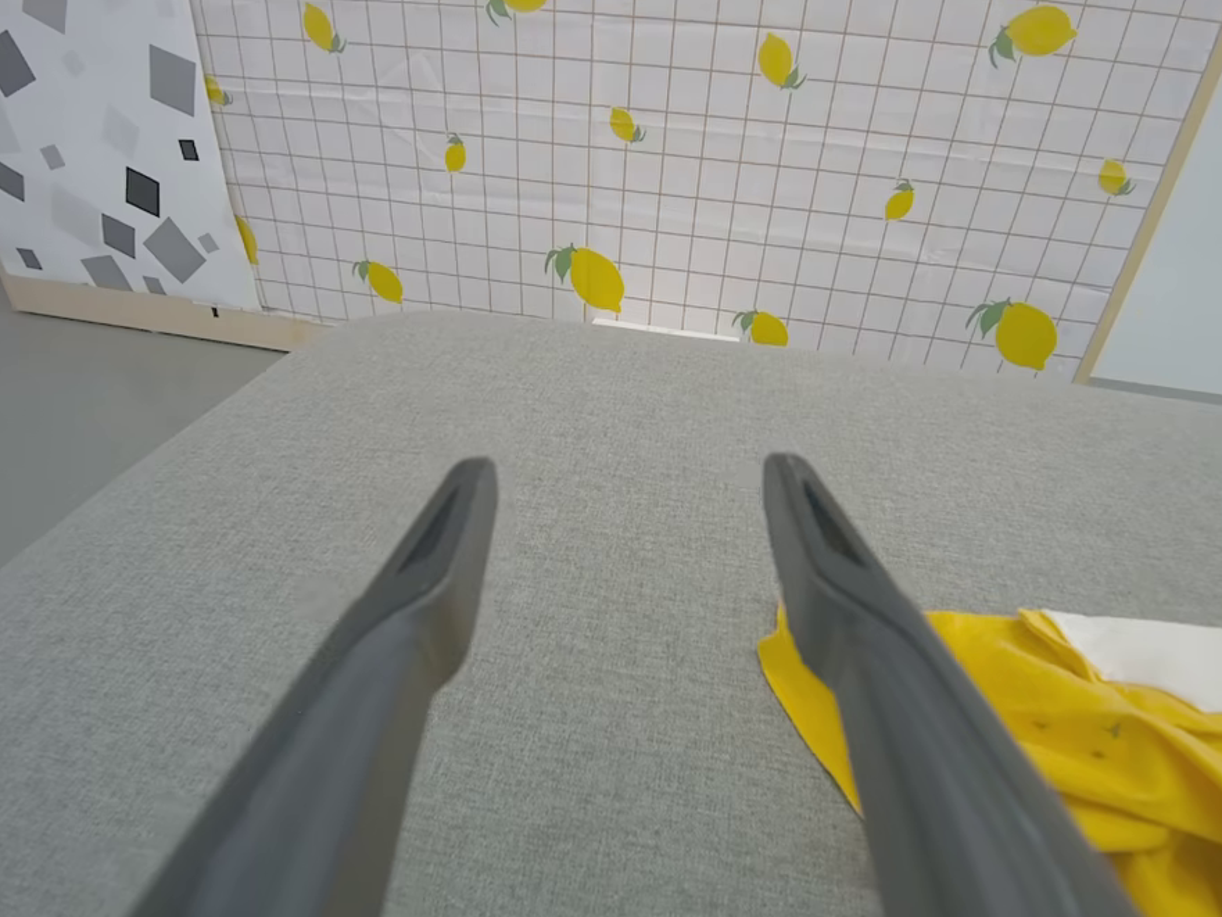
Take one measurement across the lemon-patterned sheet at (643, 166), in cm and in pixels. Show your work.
Physical size ≈ 120.9 cm
Edges: (226, 166), (1164, 166)
Apparent size = 1164 − 226 = 938 px
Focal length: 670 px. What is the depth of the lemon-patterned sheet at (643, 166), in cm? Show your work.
Distance = focal length × physical size ÷ apparent size = 670 × 120.9 ÷ 938 = 86.4 cm
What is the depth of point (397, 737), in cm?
6.9
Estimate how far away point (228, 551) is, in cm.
26.8
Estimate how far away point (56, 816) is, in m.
0.181
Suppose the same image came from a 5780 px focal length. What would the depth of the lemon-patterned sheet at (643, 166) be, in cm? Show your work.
Distance = focal length × physical size ÷ apparent size = 5780 × 120.9 ÷ 938 = 745.0 cm
